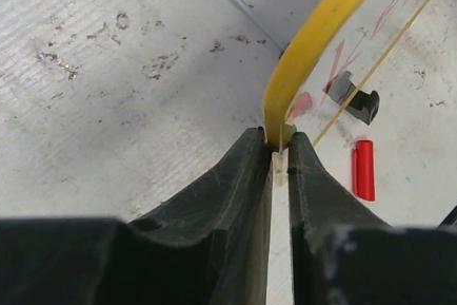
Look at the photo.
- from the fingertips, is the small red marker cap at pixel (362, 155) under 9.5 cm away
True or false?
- false
